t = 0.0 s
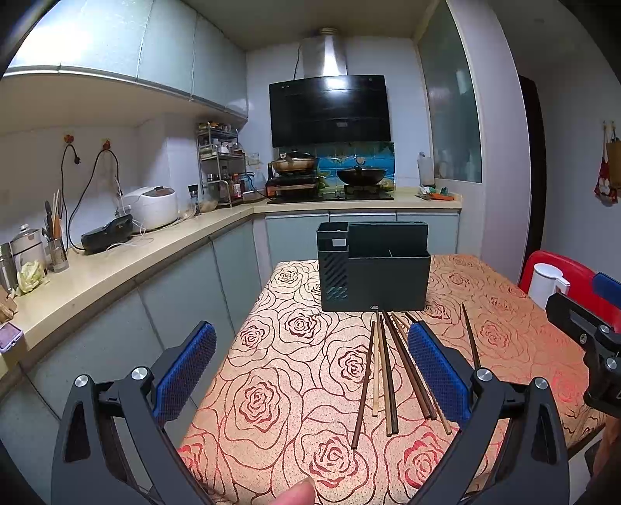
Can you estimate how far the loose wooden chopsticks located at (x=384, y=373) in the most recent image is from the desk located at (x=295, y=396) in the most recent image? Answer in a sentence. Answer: The estimated distance from the loose wooden chopsticks located at (x=384, y=373) in the most recent image to the desk located at (x=295, y=396) in the most recent image is 12.5 centimeters.
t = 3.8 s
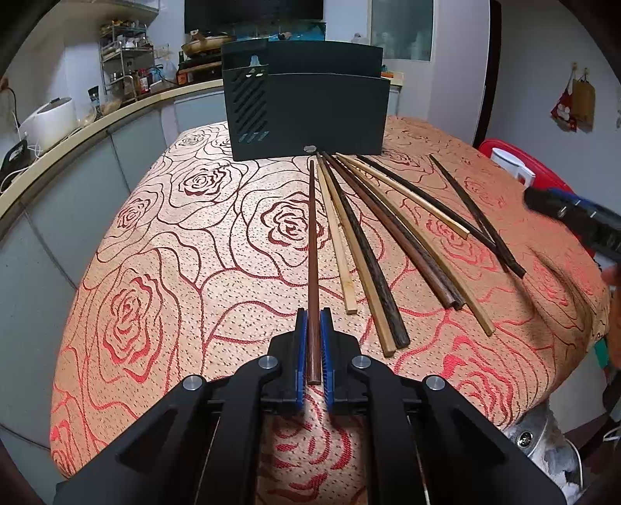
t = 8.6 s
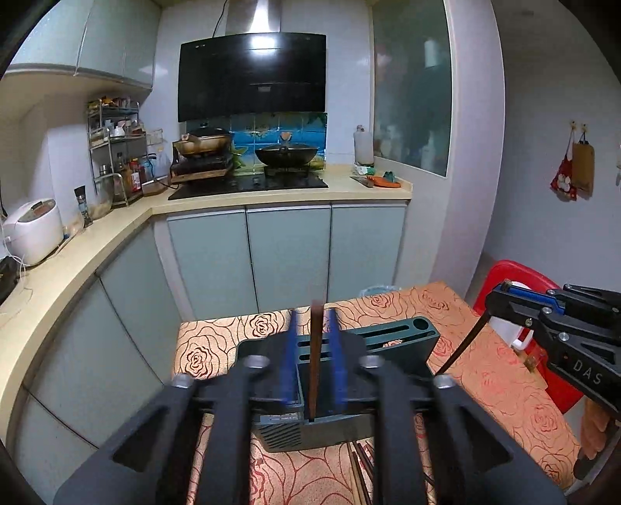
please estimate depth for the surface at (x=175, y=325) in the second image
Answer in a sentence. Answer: The estimated depth of the surface at (x=175, y=325) in the second image from the camera is 12.5 centimeters.
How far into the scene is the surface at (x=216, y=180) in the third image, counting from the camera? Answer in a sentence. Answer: The surface at (x=216, y=180) in the third image lies at roughly 115.0 centimeters from the camera.
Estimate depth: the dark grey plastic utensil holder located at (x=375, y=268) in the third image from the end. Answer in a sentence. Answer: Relative to the camera, the dark grey plastic utensil holder located at (x=375, y=268) in the third image from the end sits at a depth of 41.7 centimeters.
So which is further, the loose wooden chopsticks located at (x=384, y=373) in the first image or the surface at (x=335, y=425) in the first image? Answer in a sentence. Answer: Out of the loose wooden chopsticks located at (x=384, y=373) in the first image and the surface at (x=335, y=425) in the first image, the one further from the camera is the loose wooden chopsticks located at (x=384, y=373) in the first image.
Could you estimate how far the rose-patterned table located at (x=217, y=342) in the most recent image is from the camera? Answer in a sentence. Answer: Relative to the camera, the rose-patterned table located at (x=217, y=342) in the most recent image sits at a depth of 41.1 centimeters.
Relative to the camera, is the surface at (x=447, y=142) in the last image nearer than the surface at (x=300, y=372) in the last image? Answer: no
